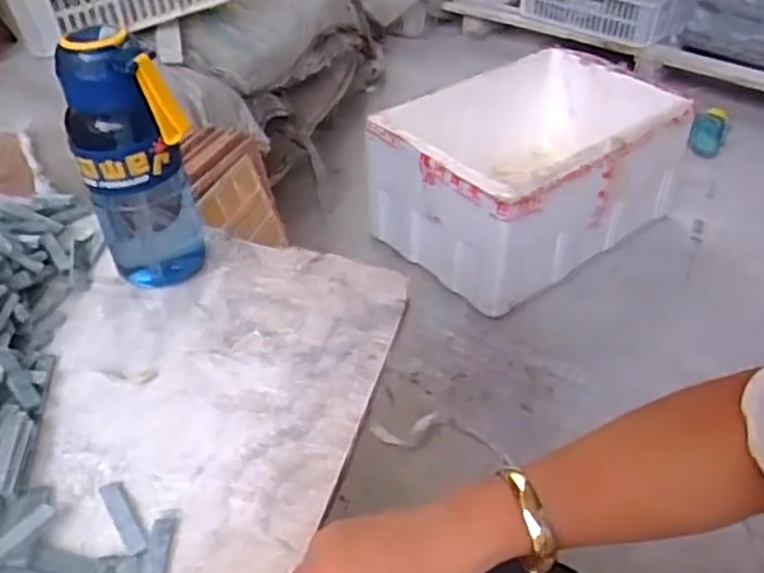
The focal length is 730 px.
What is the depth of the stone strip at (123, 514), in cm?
49.0
